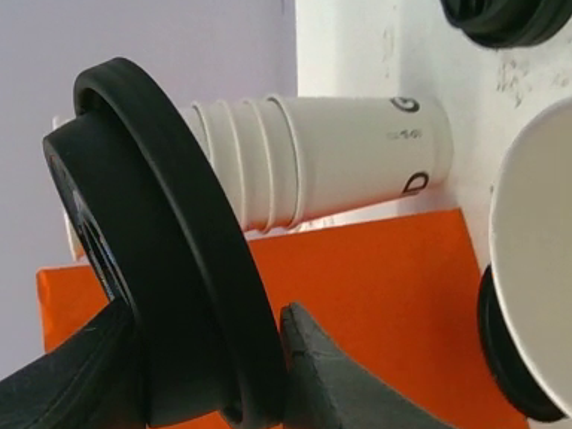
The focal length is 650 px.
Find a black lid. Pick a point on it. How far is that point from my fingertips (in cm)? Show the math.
Where the fingertips would meet: pixel (212, 312), depth ≈ 14.9 cm
Black lid: pixel (499, 358), depth ≈ 36.6 cm
Forward = object depth - fingertip depth = 36.6 - 14.9 = 21.7 cm
Right of the fingertips ≈ 15.6 cm
Down from the fingertips ≈ 5.1 cm
Total distance = sqrt(forward^2 + right^2 + down^2) = sqrt(21.7^2 + 15.6^2 + 5.1^2) = 27.2 cm
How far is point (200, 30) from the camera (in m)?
0.67
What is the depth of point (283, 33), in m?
0.69
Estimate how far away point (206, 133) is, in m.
0.37
